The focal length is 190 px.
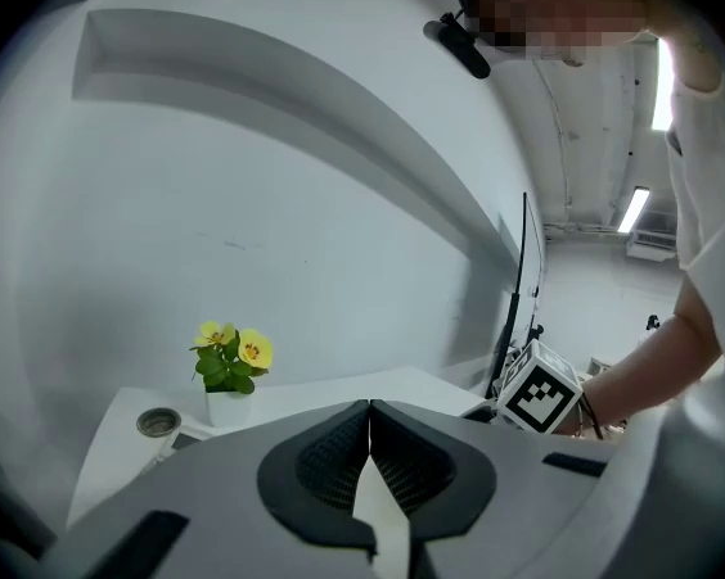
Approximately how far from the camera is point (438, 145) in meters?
0.567

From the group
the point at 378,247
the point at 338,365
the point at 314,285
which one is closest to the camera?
the point at 314,285

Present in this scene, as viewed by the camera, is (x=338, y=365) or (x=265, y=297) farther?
(x=338, y=365)

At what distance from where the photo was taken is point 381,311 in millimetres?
701

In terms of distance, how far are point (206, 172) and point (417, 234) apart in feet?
2.419

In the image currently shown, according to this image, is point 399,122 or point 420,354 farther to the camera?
point 420,354

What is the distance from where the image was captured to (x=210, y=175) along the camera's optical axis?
343mm

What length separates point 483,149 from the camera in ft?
2.765

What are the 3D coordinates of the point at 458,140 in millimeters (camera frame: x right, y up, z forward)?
(398, 636, 658)

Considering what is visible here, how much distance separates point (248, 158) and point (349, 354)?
0.639 meters

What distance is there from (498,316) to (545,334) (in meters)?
3.609

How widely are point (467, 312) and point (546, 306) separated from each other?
4.542 metres

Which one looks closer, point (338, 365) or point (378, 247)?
point (338, 365)

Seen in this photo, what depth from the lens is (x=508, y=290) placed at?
192.2 cm

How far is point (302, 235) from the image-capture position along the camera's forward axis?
49.8cm

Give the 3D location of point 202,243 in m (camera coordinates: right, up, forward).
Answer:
(-0.353, 0.106, 0.355)

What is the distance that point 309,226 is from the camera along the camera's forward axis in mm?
506

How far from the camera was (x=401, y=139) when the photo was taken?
0.541 metres

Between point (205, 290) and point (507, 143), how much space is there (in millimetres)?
2209

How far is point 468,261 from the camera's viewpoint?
1126 millimetres

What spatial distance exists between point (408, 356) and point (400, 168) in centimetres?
79.9

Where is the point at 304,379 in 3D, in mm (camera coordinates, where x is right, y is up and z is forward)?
(-177, -269, 533)

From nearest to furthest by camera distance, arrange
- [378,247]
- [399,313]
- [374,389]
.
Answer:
[374,389], [378,247], [399,313]
